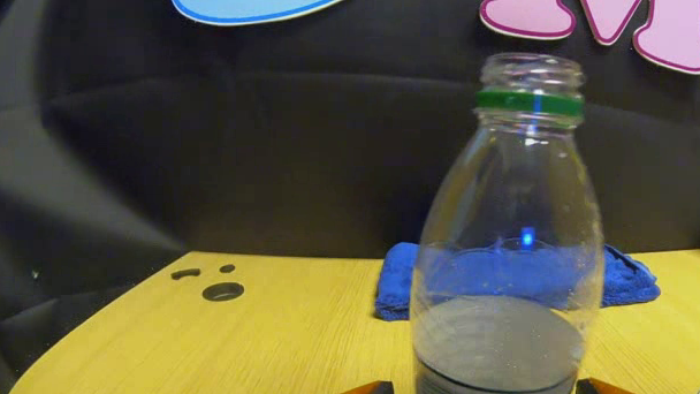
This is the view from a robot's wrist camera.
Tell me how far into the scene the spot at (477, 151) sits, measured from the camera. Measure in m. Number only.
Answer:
0.097
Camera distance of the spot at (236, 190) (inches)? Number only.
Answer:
18.7
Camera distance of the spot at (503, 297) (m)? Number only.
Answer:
0.087
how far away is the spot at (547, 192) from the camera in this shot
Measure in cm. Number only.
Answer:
8.5
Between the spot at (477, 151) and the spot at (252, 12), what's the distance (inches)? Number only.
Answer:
15.2
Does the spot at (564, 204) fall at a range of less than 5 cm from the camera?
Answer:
No
